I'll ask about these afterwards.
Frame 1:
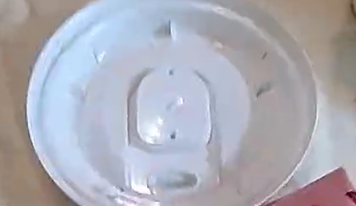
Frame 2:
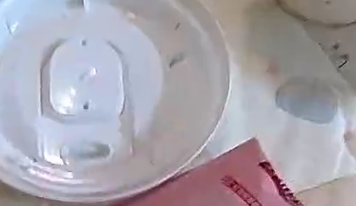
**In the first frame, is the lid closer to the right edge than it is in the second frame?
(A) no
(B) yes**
(B)

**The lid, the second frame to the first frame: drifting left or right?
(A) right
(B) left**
(A)

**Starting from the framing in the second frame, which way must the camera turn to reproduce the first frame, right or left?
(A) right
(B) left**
(B)

